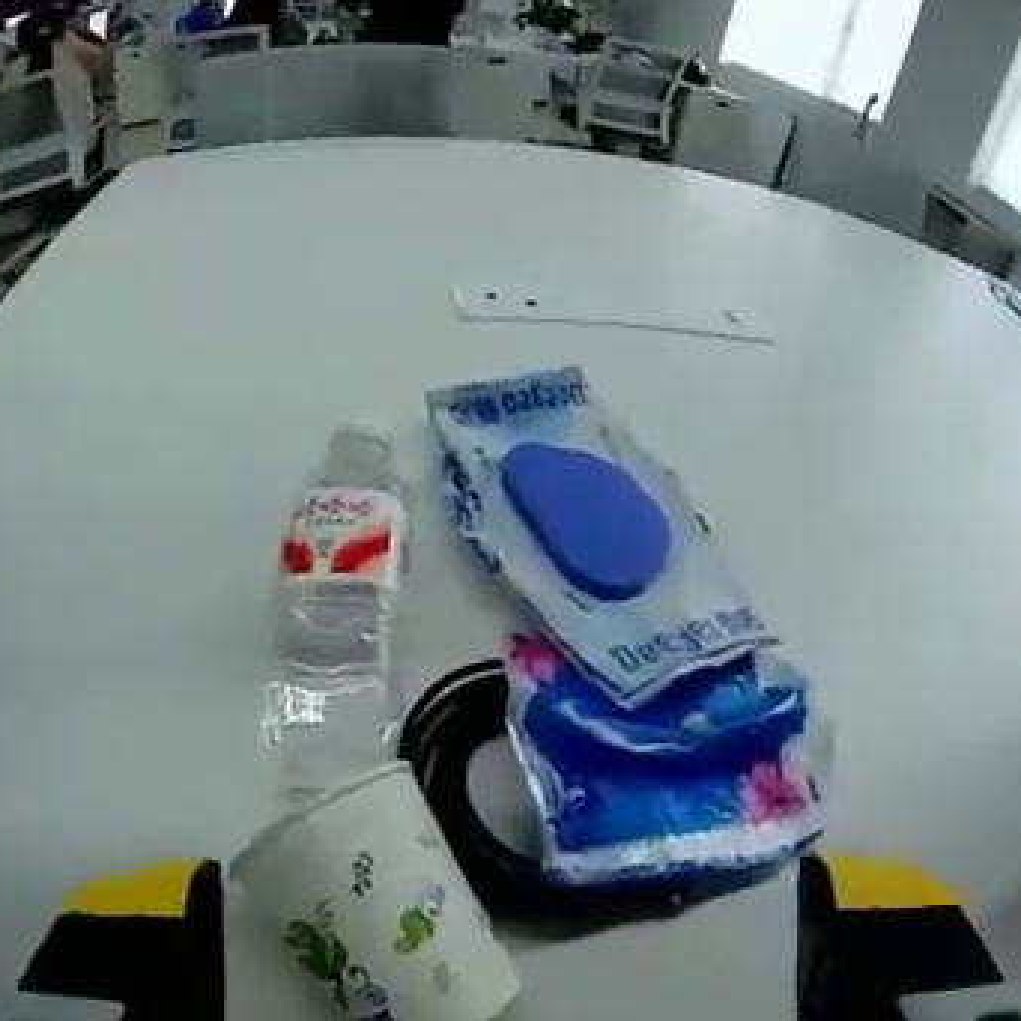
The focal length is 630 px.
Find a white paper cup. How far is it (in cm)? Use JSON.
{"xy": [356, 879], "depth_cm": 15.8}
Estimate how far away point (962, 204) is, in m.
1.636
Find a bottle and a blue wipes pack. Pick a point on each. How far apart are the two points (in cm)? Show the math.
Bottle: pixel (329, 720), depth: about 23.3 cm
Blue wipes pack: pixel (568, 511), depth: about 31.1 cm
Offset across the image: about 13.3 cm
Depth offset = 31.1 - 23.3 = 7.8 cm
Distance = sqrt(offset across the image^2 + depth offset^2) = sqrt(13.3^2 + 7.8^2) = 15.4 cm
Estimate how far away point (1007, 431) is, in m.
0.539
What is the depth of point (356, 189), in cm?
60.6
